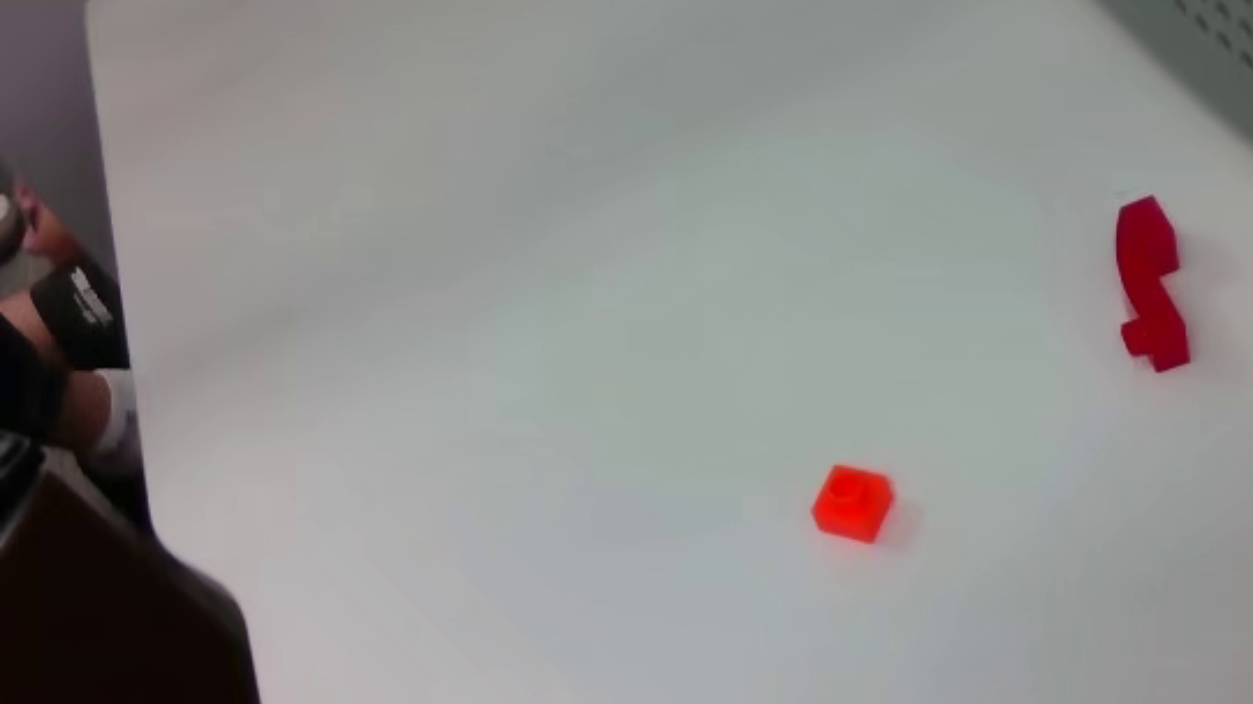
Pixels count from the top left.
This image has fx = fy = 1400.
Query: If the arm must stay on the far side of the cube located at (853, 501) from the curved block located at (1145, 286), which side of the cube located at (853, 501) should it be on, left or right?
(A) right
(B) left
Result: (B)
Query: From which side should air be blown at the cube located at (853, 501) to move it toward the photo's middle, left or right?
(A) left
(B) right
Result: (B)
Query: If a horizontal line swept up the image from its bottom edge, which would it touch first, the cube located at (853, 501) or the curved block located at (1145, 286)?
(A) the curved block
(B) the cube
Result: (B)
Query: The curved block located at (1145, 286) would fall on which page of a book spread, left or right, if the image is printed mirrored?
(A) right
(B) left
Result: (B)
